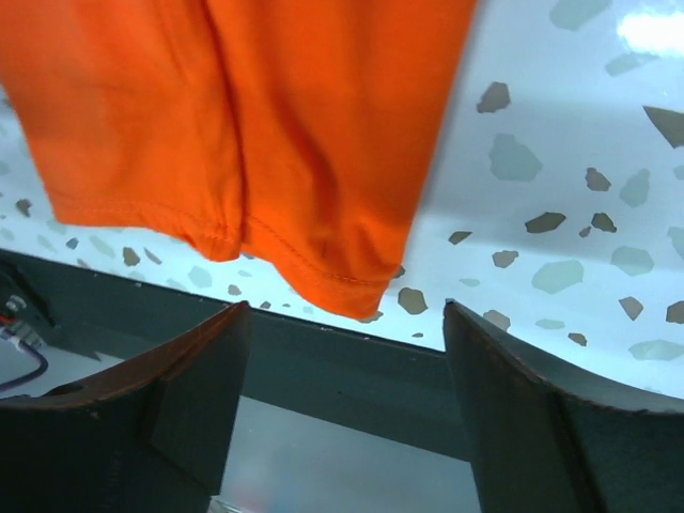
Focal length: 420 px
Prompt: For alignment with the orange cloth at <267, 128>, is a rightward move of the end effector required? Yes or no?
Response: no

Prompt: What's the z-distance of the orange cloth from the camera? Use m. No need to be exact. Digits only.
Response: 0.16

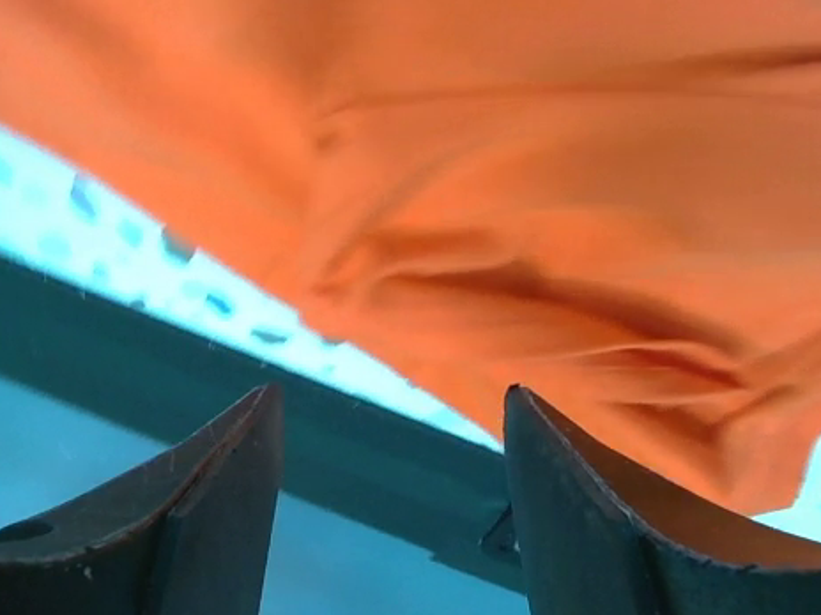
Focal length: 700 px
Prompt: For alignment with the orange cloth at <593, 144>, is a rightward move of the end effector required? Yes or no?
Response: yes

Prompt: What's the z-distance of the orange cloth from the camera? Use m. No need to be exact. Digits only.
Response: 0.19

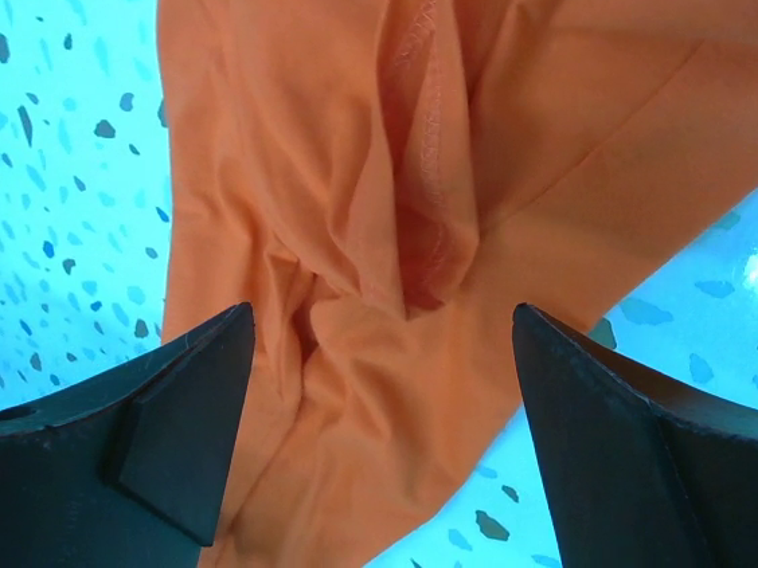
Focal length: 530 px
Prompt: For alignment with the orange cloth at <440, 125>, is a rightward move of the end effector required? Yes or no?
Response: yes

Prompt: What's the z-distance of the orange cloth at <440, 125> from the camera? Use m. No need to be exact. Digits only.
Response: 0.16

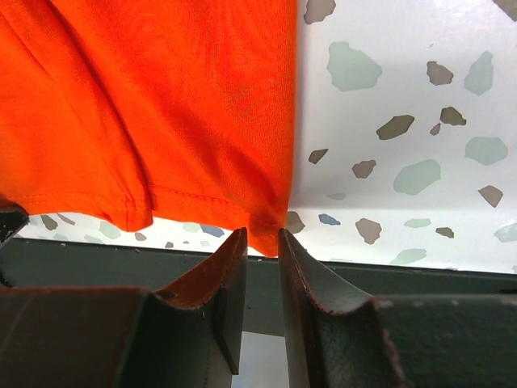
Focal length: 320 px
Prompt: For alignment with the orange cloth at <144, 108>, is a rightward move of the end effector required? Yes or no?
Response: no

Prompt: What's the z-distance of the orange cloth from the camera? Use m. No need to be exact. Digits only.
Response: 0.13

